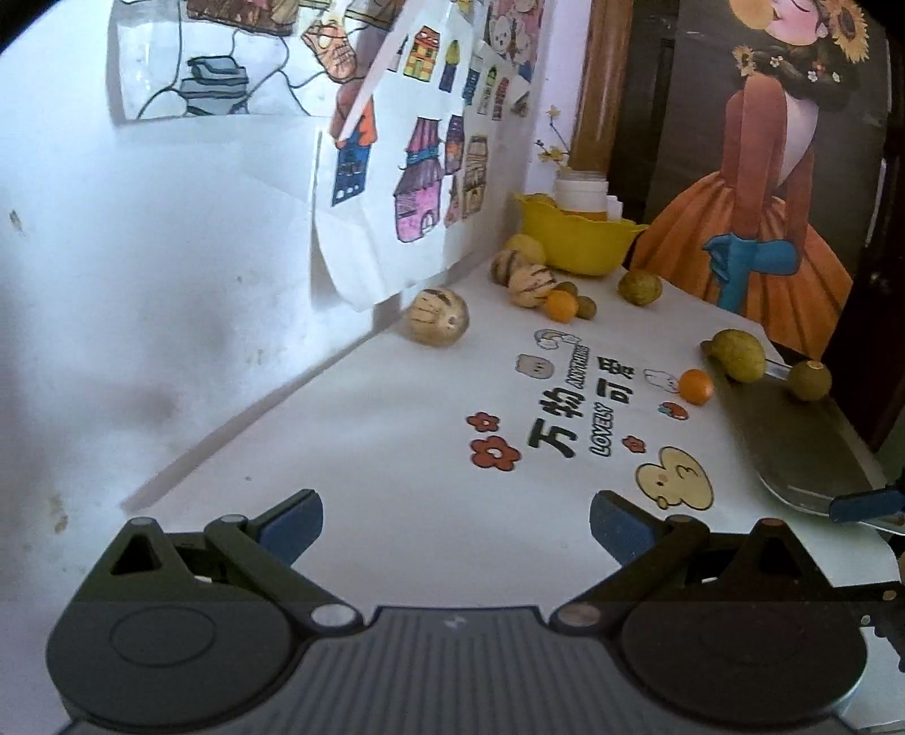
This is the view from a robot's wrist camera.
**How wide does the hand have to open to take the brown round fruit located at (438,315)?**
51mm

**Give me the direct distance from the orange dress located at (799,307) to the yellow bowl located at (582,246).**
700mm

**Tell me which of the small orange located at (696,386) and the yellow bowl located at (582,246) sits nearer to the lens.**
the small orange

